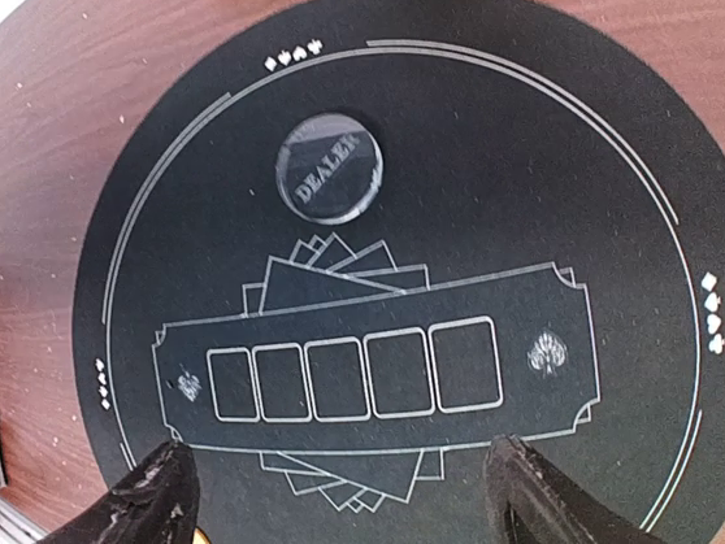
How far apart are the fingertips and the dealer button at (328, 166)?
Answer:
Measured from the fingertips, the dealer button at (328, 166) is 176 millimeters away.
